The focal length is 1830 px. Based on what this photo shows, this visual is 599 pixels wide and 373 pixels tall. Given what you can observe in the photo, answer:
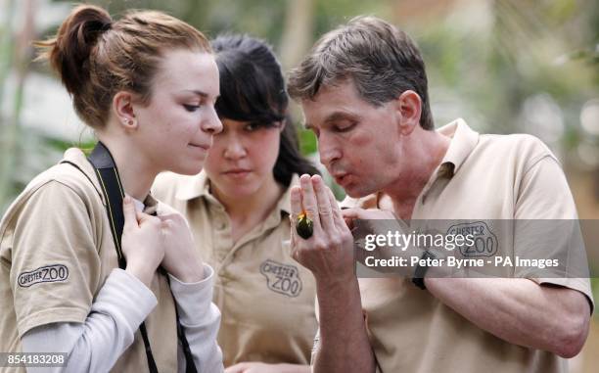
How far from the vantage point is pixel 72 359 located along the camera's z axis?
4.76m

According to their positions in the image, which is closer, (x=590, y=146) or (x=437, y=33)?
(x=437, y=33)

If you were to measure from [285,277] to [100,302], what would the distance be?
2215 millimetres

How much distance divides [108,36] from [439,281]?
137 centimetres

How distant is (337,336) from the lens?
5.81 metres

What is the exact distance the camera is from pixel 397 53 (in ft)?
20.1

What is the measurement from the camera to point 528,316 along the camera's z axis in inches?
204

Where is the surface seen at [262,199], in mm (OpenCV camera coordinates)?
(-152, 53, 7559)

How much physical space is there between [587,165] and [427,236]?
677 inches

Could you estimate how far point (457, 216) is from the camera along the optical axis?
5.73 m

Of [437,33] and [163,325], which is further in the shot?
[437,33]

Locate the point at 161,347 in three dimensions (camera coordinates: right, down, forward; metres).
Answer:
(-0.41, 0.47, 5.38)

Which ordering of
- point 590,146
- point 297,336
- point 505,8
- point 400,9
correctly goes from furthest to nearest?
point 400,9
point 590,146
point 505,8
point 297,336

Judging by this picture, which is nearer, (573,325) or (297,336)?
(573,325)

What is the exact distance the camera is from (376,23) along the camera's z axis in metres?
6.19

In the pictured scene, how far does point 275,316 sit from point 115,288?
2001 mm

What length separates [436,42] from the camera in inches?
645

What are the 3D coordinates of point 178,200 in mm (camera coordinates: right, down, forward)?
(-503, 57, 7613)

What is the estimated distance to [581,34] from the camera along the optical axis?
646 inches

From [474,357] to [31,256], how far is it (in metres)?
1.40

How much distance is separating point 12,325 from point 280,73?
284 cm

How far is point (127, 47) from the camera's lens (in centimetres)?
571

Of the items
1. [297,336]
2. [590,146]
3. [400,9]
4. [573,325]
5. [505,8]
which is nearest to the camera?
[573,325]
